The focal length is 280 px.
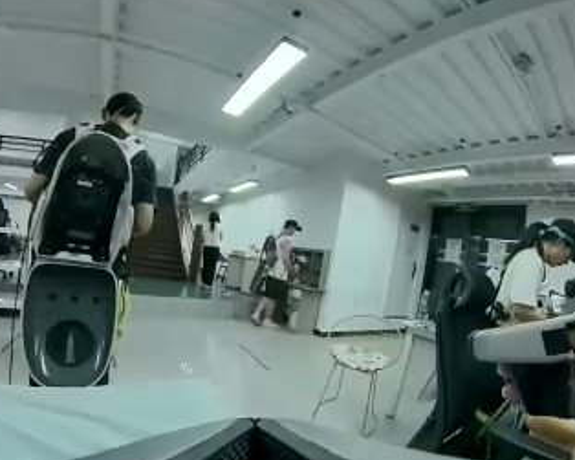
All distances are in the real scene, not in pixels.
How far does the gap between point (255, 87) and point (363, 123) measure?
1.592 meters

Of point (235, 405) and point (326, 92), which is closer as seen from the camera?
point (235, 405)

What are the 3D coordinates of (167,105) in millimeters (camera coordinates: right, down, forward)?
(-1520, -1686, 3361)

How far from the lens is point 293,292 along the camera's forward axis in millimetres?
3923

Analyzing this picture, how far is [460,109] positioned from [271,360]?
326.1 centimetres

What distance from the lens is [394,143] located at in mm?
3688

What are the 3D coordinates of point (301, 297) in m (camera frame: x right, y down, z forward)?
(0.205, 0.960, 3.841)

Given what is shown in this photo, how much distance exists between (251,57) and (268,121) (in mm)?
1205

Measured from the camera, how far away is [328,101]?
8.904ft

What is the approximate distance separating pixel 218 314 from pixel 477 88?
13.712ft

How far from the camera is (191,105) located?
3366 mm

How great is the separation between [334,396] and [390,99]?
2.900 metres

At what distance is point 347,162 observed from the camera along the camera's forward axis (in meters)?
4.112

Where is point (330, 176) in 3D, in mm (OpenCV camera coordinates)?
(664, -827, 4303)

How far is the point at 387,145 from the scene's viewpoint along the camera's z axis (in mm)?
3778

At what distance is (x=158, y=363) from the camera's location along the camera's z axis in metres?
2.021

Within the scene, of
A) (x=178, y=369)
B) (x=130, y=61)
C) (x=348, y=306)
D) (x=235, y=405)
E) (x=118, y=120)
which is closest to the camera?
(x=118, y=120)

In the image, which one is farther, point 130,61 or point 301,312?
point 301,312

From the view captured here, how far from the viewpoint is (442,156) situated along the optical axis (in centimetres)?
356.7

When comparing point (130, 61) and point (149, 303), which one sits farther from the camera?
point (149, 303)

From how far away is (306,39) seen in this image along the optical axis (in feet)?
6.992

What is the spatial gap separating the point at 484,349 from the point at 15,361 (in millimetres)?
2689

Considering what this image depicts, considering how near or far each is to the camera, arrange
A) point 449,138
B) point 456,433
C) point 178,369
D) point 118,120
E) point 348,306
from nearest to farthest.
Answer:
point 456,433 < point 118,120 < point 178,369 < point 449,138 < point 348,306
